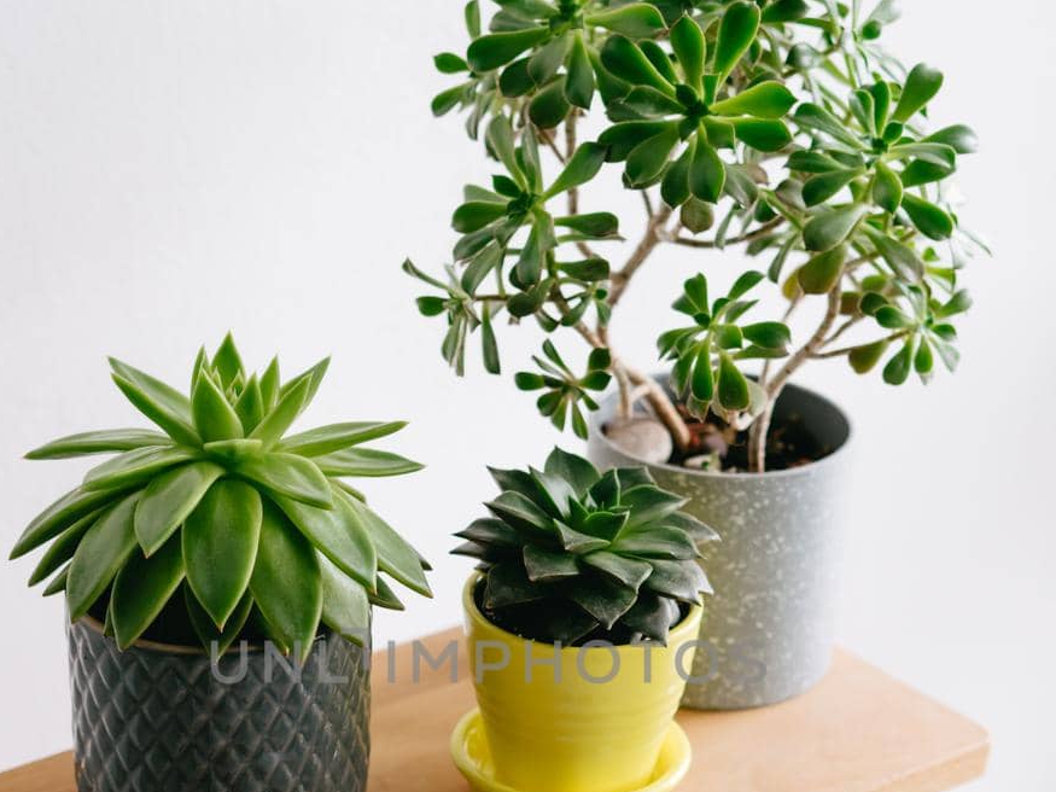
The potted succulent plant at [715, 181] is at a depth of 1.22 m.
